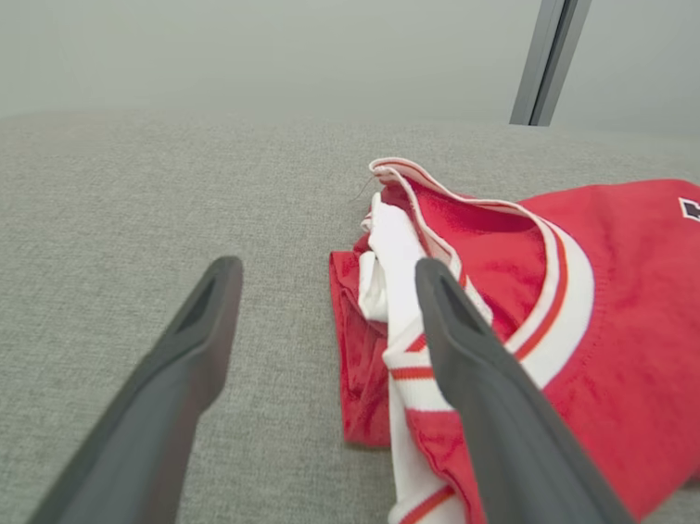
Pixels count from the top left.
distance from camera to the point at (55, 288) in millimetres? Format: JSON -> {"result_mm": 217}
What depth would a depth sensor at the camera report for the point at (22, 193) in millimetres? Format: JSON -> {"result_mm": 286}
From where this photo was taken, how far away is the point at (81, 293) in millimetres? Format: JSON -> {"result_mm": 214}
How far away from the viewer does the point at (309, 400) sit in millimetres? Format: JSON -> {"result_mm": 177}
